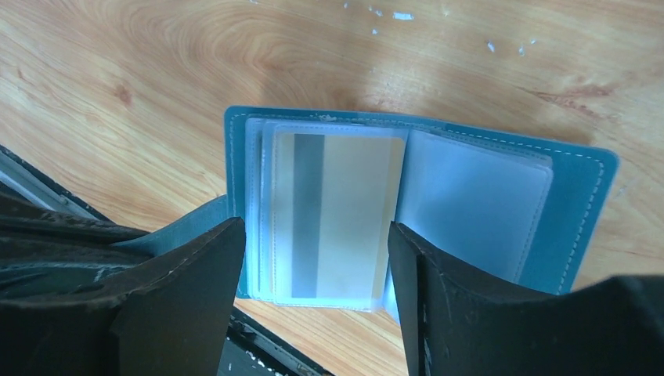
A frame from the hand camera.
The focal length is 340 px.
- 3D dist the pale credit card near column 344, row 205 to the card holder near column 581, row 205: 9 centimetres
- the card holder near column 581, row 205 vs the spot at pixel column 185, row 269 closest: The spot at pixel column 185, row 269
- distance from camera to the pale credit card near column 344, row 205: 15 centimetres
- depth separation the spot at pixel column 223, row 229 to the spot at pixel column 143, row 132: 11 centimetres
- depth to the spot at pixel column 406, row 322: 11 centimetres
